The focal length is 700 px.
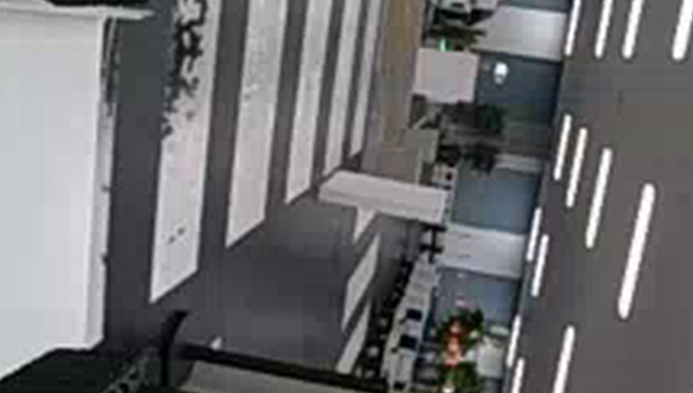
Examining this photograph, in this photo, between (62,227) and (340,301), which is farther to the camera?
(340,301)

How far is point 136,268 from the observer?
2478 mm

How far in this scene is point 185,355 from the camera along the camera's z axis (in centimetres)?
292.7

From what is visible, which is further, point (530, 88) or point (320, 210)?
point (530, 88)

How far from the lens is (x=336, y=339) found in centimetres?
701.2

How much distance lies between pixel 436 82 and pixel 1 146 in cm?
859.4

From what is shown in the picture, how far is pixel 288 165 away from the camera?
13.632ft

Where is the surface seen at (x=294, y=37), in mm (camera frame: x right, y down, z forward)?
(-272, -866, 3790)

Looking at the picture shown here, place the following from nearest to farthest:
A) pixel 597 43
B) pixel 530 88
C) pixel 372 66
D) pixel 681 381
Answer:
pixel 681 381, pixel 372 66, pixel 597 43, pixel 530 88

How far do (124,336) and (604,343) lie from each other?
5.77 m

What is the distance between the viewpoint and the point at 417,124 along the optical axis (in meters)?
9.52

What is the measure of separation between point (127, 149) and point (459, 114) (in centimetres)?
1225.1

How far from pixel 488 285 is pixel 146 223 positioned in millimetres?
12482

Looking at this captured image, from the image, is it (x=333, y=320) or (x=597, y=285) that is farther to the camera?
(x=597, y=285)

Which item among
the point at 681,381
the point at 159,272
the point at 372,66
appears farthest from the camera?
the point at 372,66

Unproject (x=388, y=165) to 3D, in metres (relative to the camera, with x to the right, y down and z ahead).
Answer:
(0.461, -0.331, 7.485)

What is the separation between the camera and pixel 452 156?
14.09 meters

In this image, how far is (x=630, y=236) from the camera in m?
6.66

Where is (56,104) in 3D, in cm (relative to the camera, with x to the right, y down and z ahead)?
(-23.2, -7.5, 57.7)

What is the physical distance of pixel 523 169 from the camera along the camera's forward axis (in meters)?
13.89

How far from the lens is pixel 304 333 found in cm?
541.5

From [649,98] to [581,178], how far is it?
10.596 ft

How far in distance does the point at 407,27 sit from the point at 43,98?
273.48 inches
